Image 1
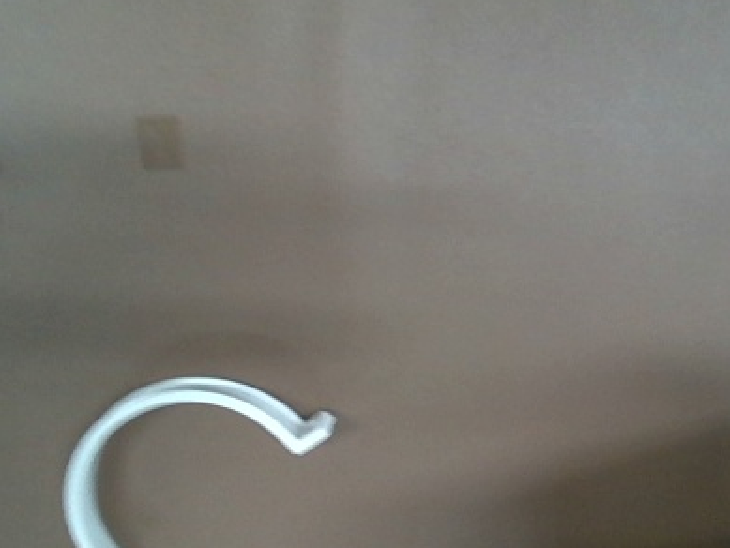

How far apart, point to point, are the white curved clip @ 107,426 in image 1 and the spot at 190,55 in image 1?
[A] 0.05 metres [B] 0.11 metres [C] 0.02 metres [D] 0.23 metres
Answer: [D] 0.23 metres
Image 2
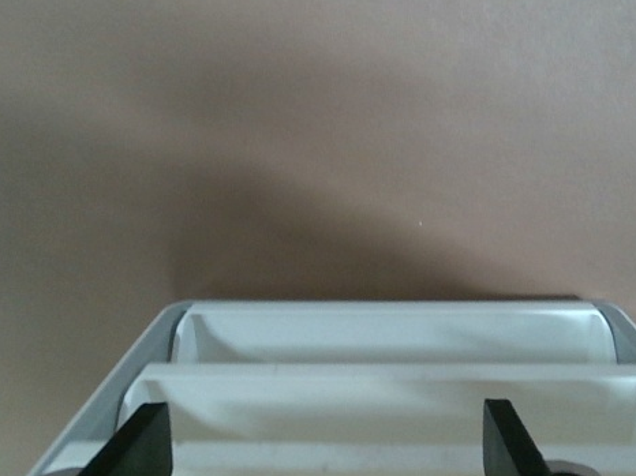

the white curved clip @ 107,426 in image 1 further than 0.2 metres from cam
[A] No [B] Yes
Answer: [B] Yes
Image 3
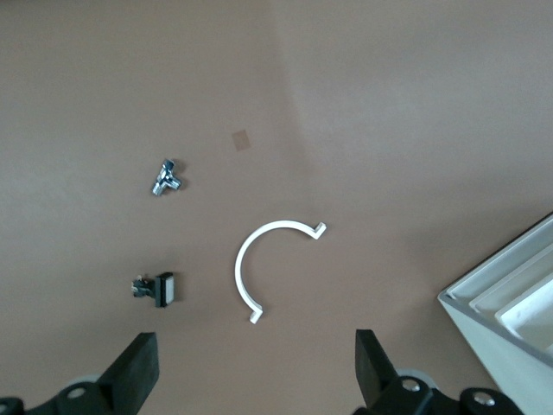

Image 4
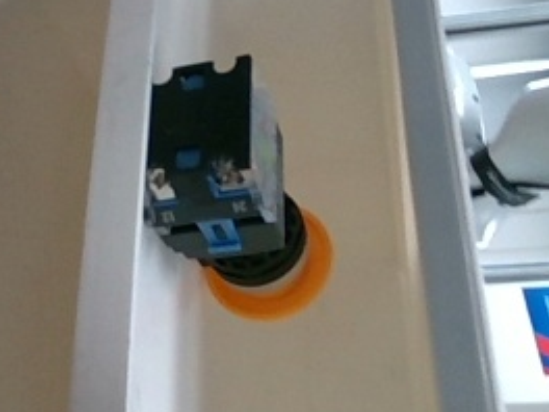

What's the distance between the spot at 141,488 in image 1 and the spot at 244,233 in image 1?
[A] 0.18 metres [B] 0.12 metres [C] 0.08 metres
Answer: [A] 0.18 metres
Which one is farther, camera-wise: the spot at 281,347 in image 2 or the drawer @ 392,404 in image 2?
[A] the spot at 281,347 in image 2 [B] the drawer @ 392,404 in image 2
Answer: [A] the spot at 281,347 in image 2
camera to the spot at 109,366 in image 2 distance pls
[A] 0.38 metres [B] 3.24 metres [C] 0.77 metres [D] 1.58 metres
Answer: [A] 0.38 metres
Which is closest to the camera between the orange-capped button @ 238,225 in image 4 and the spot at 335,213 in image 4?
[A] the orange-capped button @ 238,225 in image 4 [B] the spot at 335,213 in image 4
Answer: [A] the orange-capped button @ 238,225 in image 4
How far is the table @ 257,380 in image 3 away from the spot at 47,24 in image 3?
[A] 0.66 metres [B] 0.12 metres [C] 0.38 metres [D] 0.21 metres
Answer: [A] 0.66 metres
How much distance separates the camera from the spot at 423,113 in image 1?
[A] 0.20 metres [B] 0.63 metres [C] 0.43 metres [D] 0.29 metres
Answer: [C] 0.43 metres
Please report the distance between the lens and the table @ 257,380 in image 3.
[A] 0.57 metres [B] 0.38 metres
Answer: [A] 0.57 metres
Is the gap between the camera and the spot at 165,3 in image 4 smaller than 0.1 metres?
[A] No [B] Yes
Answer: [A] No
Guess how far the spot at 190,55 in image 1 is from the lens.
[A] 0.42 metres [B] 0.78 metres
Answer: [A] 0.42 metres
